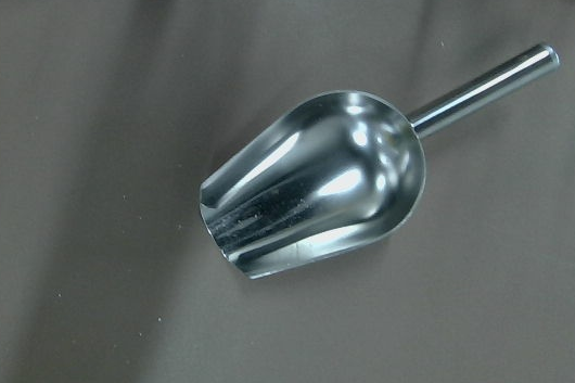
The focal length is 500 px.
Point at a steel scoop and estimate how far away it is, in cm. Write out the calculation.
Pixel: (329, 179)
Edges: (366, 94), (405, 218)
Size in the image = sqrt((405 - 366)^2 + (218 - 94)^2) = 130 px
True size ≈ 8.0 cm
Distance from the camera = focal length * true size / size in the image = 500 * 8.0 / 130 = 30.8 cm
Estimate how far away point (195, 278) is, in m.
0.341
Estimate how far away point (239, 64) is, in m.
0.351
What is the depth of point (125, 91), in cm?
34.9
